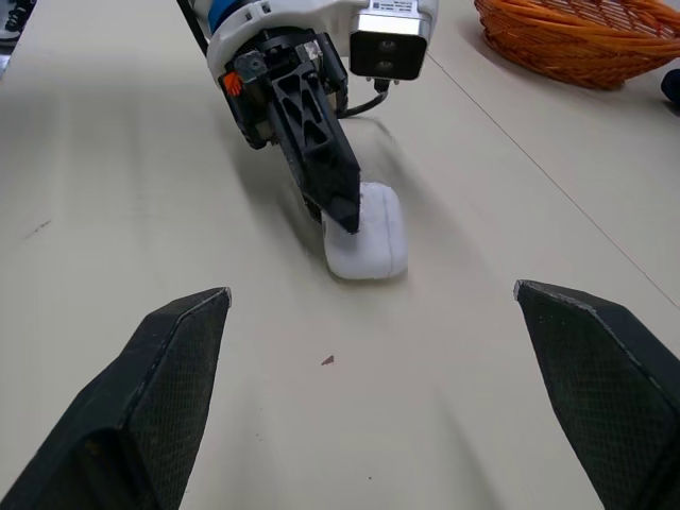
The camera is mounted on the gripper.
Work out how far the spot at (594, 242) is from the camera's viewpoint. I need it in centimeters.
Estimated at 28.8 cm.
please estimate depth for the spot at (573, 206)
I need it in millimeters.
Approximately 316 mm.
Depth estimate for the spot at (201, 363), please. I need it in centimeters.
8.4 cm, roughly.
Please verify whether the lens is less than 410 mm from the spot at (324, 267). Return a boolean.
true
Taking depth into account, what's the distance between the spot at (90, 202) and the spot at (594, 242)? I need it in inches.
My estimate is 12.6 in.
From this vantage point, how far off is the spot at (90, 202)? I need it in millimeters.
Close to 221 mm.
